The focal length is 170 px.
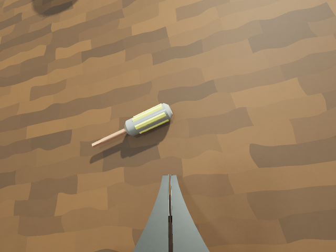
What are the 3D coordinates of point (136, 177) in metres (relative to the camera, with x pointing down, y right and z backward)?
(0.045, -0.027, -0.143)

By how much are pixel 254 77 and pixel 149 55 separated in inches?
4.10

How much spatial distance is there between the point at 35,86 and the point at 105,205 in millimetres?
173

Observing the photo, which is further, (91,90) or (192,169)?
(91,90)

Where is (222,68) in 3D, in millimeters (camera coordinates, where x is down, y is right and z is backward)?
(-52, 49, -150)

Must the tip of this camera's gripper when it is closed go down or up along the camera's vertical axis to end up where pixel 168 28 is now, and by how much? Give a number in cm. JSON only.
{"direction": "up", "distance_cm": 14.4}

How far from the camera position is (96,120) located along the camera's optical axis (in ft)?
0.551

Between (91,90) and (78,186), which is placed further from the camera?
(91,90)

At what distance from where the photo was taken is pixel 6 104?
0.207 meters

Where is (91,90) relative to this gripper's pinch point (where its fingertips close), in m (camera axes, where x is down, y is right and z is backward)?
(-0.078, -0.084, -0.055)

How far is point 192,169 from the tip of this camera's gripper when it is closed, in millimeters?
21

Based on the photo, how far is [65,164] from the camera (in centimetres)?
16.3

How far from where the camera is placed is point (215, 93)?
0.476 feet

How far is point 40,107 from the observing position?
0.629 feet

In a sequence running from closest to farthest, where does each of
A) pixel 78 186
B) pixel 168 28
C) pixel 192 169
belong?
1. pixel 192 169
2. pixel 78 186
3. pixel 168 28

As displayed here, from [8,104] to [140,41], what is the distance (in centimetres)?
18.3

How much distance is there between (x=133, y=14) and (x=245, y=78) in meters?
0.150

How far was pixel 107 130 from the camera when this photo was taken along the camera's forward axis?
16.2 cm

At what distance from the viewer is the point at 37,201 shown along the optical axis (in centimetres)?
16.0

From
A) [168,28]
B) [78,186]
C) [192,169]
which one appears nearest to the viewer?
[192,169]

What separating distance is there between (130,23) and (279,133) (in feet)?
0.624

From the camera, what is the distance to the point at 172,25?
17.6 cm

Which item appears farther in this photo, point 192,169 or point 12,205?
point 12,205

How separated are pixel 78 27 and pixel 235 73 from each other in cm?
20.3

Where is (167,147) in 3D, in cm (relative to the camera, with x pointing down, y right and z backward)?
(1.9, -0.1, -14.3)

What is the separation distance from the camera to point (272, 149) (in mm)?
123

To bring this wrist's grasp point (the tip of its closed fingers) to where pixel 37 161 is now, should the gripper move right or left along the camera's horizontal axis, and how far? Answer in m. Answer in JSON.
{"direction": "left", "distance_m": 0.138}
